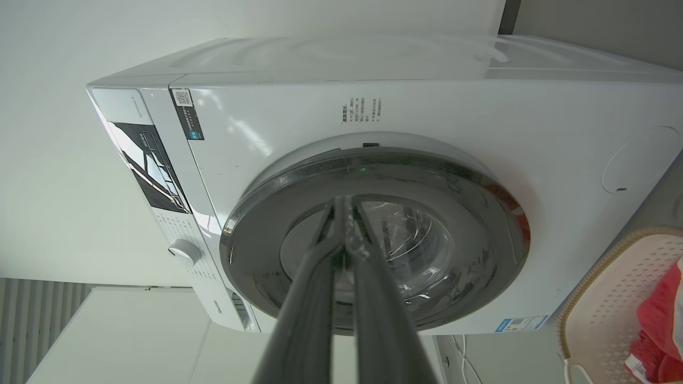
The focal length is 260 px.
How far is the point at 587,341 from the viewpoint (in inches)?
16.03

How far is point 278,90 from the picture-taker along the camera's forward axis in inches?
11.31

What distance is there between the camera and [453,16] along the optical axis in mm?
606

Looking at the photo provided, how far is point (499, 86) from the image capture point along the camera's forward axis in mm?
271
